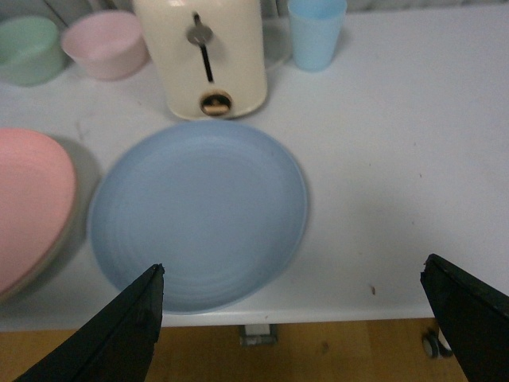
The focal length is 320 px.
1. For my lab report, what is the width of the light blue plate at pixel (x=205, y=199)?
9.0 in
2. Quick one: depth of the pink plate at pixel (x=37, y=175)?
15.2 in
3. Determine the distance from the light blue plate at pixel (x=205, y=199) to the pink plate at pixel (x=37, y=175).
8.5 in
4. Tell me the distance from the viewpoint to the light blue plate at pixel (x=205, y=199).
14.2 in
